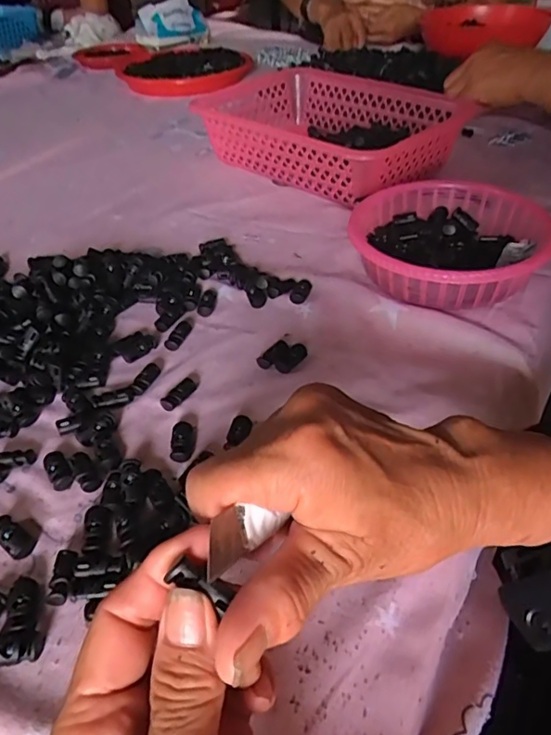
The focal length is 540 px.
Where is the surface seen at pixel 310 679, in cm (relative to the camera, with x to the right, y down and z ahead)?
(1.6, 14.6, 25.3)

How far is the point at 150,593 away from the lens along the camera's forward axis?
0.185m

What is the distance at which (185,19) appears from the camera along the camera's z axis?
1.166 m

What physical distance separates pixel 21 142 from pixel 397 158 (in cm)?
57.1

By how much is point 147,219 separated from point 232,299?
19.6 cm

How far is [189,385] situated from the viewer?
1.287ft

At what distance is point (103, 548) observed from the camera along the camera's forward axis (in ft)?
0.997

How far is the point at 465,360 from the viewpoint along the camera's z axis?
404 millimetres

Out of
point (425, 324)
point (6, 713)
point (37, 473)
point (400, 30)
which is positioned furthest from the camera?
point (400, 30)

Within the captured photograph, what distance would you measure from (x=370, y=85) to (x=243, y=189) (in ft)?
0.696

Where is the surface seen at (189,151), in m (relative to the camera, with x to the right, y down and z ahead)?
(-0.116, -0.292, 0.736)

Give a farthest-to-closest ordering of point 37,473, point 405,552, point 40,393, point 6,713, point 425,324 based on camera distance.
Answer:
point 425,324, point 40,393, point 37,473, point 6,713, point 405,552

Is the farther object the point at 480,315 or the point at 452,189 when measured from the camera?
the point at 452,189

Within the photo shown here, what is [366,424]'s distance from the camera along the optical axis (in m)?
0.218

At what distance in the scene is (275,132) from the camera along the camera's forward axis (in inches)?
22.79

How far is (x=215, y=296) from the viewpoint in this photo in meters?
0.480

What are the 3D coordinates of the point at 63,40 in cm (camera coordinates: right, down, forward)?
(-47.6, -73.5, 122.0)

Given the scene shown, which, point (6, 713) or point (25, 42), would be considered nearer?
point (6, 713)

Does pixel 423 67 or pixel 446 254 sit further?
pixel 423 67

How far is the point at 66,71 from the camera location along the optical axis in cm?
104.6

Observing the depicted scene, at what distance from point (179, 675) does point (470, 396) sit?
0.274 meters

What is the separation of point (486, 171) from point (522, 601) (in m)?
0.551

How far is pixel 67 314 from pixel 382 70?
675 mm
